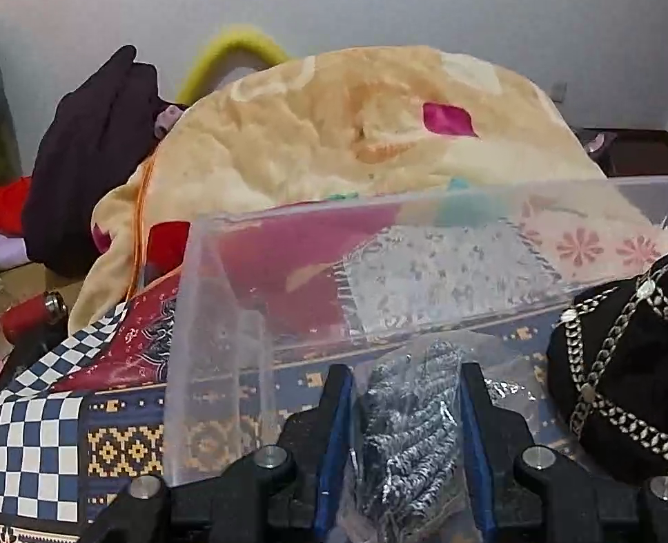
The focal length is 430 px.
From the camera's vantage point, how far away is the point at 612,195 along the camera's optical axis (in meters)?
0.177

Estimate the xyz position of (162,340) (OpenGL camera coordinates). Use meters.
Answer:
(-0.122, -0.047, -0.279)

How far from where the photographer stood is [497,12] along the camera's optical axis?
1.251m

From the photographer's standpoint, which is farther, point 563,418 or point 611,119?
point 611,119

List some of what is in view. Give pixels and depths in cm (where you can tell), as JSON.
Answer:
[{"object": "clear plastic bin", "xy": [228, 307]}, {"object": "clear plastic bag", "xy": [407, 445]}, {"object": "patterned quilt", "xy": [61, 445]}, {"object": "cap", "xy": [648, 369], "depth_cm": 11.6}, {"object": "peach blanket", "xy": [373, 120], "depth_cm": 60.4}]

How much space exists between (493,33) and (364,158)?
1165mm

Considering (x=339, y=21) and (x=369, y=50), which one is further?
(x=339, y=21)

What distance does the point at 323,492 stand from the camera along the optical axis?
0.241 ft

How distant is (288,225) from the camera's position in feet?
0.564

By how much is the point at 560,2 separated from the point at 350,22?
0.831m

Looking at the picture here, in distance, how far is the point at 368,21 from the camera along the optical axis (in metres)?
1.246

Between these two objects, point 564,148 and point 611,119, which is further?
point 611,119

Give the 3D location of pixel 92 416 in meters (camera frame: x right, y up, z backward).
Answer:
(-0.129, -0.073, -0.186)

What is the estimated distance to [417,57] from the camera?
0.652 meters

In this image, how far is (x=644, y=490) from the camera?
55mm

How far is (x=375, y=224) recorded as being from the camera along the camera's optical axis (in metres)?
0.177

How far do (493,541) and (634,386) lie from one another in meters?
0.098

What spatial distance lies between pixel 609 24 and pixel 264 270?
1.907 metres
